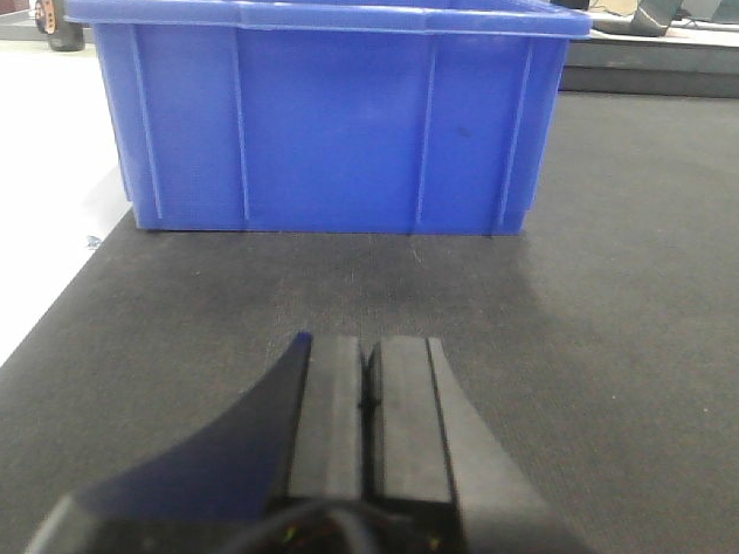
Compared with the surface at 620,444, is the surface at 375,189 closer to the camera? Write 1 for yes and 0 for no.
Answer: 0
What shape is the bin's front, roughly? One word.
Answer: Trapezoid
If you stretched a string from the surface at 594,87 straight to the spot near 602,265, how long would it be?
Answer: 0.703 m
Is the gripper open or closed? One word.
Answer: Closed
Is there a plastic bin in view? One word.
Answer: Yes
